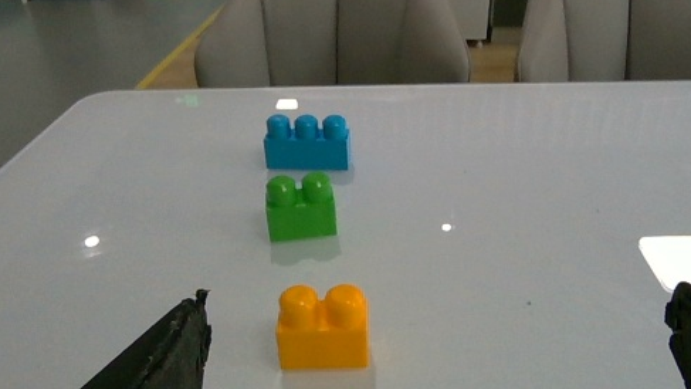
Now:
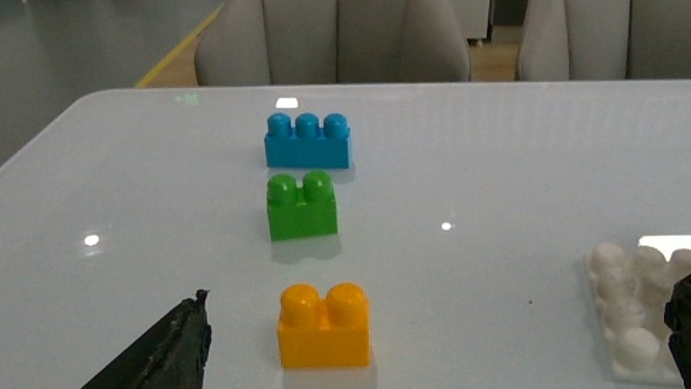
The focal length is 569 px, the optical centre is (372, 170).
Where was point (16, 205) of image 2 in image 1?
[16, 206]
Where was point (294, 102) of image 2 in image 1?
[294, 104]
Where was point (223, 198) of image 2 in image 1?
[222, 199]
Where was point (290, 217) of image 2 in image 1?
[289, 219]
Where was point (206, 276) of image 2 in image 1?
[205, 277]
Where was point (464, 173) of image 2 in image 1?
[463, 175]
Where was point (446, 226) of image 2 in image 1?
[446, 227]
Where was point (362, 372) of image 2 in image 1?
[361, 373]
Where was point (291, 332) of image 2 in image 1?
[290, 334]
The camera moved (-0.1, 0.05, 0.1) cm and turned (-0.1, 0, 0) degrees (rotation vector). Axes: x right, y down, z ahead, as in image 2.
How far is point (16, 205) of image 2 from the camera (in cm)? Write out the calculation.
Match in image 1: (16, 206)
Lens distortion: small
Without the rotation = (16, 206) rotated by (0.1, 0, 0) degrees = (16, 205)
Disparity in x = 16 − 16 = 0 px, too small to triangulate
Depth ≈ 60.7 cm
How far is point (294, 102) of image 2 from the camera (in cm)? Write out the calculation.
Match in image 1: (294, 104)
Lens distortion: small
Without the rotation = (294, 104) rotated by (0.1, 0, 0) degrees = (294, 103)
Disparity in y = 103 − 102 = 1 px, too small to triangulate
Depth ≈ 82.5 cm
